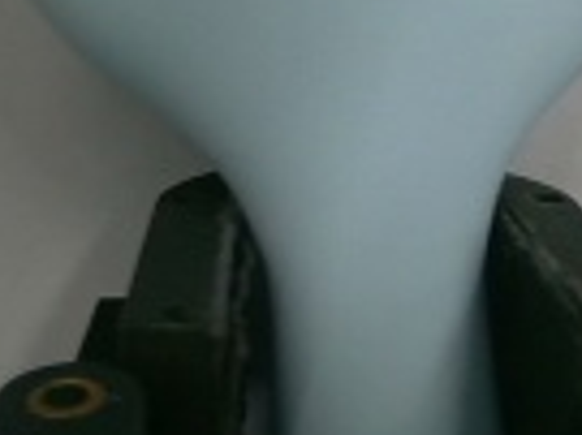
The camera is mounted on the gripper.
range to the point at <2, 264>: 0.115 metres.
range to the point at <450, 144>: 0.084 metres.
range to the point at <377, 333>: 0.083 metres.
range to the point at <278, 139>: 0.084 metres.
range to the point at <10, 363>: 0.114 metres.
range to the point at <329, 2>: 0.081 metres.
